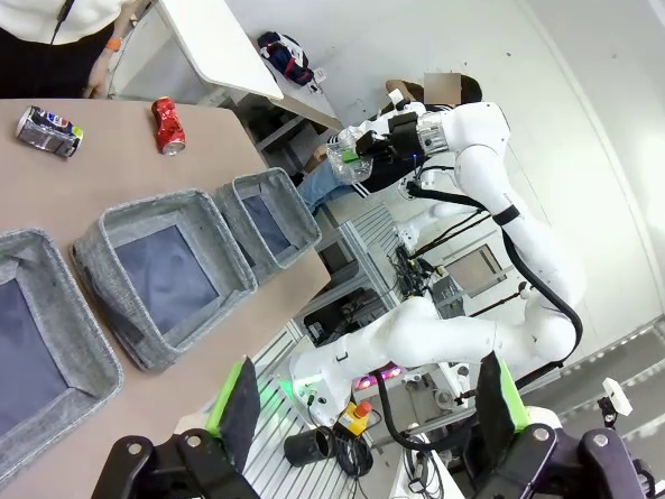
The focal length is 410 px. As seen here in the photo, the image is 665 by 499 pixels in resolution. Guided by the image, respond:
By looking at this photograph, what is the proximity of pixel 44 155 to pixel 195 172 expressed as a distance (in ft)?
1.252

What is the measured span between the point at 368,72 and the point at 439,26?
728mm

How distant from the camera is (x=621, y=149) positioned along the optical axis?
8.312 ft

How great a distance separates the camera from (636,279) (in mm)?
2901

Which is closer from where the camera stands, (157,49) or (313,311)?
(157,49)

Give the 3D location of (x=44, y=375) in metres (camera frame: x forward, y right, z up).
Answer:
(0.386, -0.348, -0.147)

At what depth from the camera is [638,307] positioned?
295.2 centimetres

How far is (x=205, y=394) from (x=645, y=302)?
3.834m

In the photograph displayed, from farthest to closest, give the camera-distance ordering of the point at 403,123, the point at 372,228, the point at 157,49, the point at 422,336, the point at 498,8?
the point at 498,8 → the point at 372,228 → the point at 157,49 → the point at 422,336 → the point at 403,123

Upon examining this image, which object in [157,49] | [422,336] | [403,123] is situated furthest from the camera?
[157,49]

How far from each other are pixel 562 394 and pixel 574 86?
2681 millimetres

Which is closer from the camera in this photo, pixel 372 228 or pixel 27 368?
pixel 27 368

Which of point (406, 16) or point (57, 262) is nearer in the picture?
point (57, 262)

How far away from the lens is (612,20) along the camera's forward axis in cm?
167.3

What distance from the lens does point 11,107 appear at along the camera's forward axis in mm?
486

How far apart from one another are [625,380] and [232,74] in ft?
11.888

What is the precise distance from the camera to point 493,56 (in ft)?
9.496

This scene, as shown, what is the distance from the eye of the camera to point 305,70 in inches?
94.02

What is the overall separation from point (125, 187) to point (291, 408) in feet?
2.140

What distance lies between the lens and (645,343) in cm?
289.3

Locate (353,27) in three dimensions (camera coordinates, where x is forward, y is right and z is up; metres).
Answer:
(2.971, 0.161, 1.804)

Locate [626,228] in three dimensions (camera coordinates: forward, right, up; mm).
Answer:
(2839, 2500, 201)

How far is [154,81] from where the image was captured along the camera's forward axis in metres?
1.627
